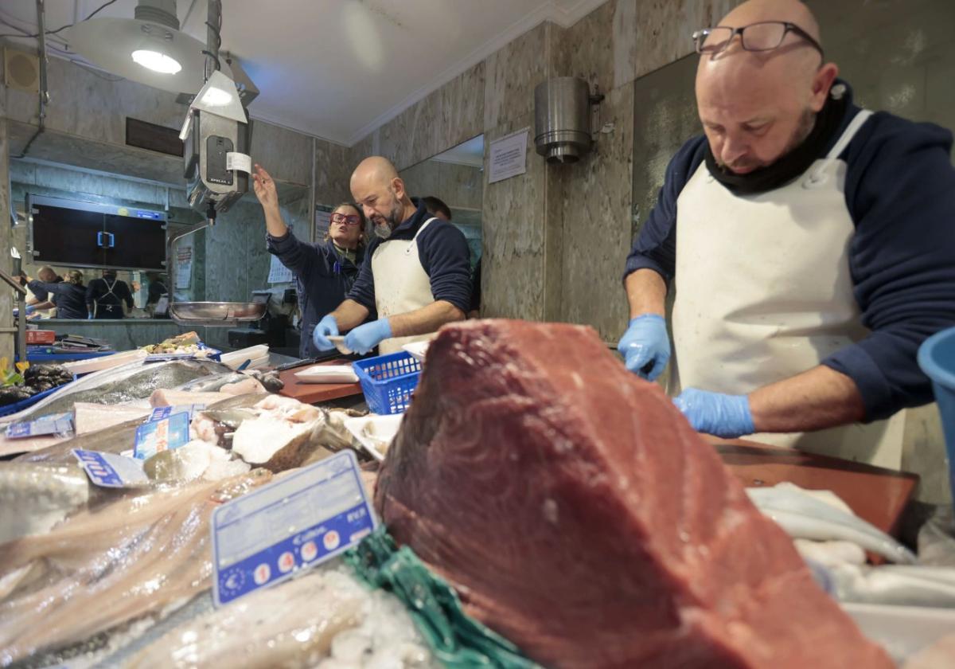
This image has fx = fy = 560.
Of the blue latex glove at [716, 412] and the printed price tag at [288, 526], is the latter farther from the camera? no
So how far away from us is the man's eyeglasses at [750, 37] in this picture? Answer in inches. 28.9in
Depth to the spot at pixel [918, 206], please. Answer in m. 0.685m
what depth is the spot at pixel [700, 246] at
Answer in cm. 92.2cm
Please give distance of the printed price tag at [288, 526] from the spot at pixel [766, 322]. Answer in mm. 729mm
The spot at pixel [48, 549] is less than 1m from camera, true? yes
